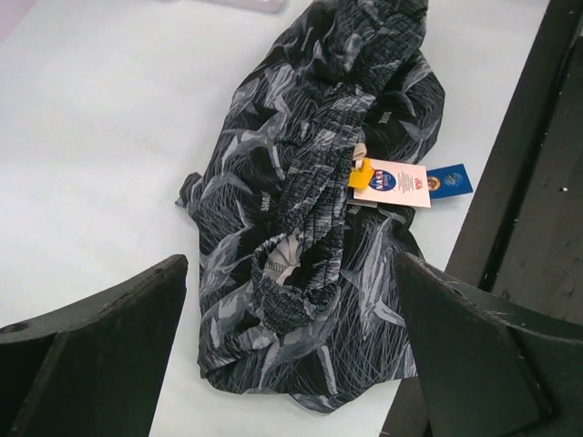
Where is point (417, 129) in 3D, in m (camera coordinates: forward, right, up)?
(0.346, 0.120, 0.089)

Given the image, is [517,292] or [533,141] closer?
[517,292]

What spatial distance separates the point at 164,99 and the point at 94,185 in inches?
5.37

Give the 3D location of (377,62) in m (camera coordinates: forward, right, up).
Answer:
(0.349, 0.082, 0.157)

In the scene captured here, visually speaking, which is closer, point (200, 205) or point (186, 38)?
point (200, 205)

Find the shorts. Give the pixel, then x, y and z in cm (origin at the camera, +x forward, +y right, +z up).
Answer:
(310, 208), at (30.6, 1.3, 1.1)

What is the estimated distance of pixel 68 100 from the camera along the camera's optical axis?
1.553 feet

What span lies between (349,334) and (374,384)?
0.144 ft

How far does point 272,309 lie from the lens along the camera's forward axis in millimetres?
272

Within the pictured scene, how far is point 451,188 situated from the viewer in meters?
0.337

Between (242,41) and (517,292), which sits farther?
(242,41)

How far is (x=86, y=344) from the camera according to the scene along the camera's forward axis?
3.07 inches

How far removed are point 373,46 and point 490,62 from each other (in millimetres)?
149

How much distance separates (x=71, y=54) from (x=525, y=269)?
0.626 m

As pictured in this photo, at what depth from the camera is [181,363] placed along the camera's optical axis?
34.3cm

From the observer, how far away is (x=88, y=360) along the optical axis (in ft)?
0.259

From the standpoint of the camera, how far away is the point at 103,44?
1.633 ft

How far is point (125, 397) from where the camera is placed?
3.75 inches
